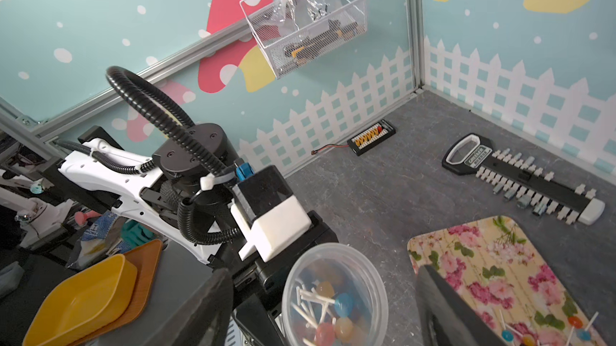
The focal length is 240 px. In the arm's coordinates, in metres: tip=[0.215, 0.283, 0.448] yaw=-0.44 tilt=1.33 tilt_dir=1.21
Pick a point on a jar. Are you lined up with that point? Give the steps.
Jar: pixel (334, 305)
Spot straight below the gripper: (351, 327)
Offset right in the image ≈ -0.007 m
Offset up in the image ≈ 0.009 m
Image right, in the arm's axes = (cos(yaw), sin(yaw)) = (cos(-0.44), sin(-0.44)) = (0.905, -0.426)
Image up, in the arm's axes = (-sin(yaw), cos(yaw)) = (0.426, 0.905)
Move = offset right · image right + offset up · image up = -0.007 · (0.905, -0.426) + 0.009 · (0.426, 0.905) = (-0.003, 0.011) m
Target = tip + move = (0.215, 0.283) + (-0.003, 0.011) = (0.212, 0.294) m
Length of the move = √((-0.003)² + 0.011²) = 0.011 m
Lined up (within 0.02 m)? 0.011 < 0.02, so yes
